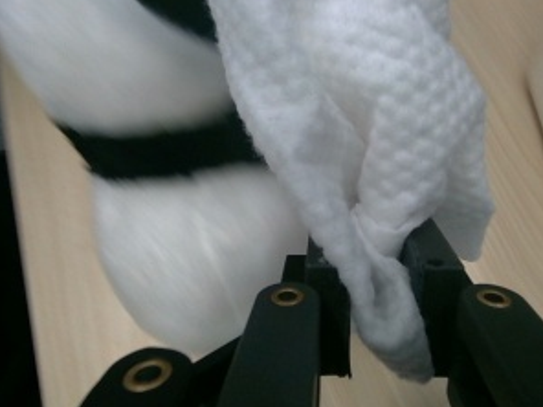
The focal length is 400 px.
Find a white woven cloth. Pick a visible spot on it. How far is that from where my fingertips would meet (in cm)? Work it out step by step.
Where the fingertips would meet: pixel (357, 226), depth ~ 11.2 cm
White woven cloth: pixel (356, 94), depth ~ 7.9 cm
Ahead = object depth - fingertip depth = 7.9 - 11.2 = -3.3 cm
Right of the fingertips ~ -0.3 cm
Down from the fingertips ~ -2.8 cm
Distance = sqrt(ahead**2 + right**2 + down**2) = sqrt((-3.3)**2 + (-0.3)**2 + (-2.8)**2) = 4.3 cm
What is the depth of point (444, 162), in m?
0.084
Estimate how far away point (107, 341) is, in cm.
23.7
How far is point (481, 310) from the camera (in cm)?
6.6
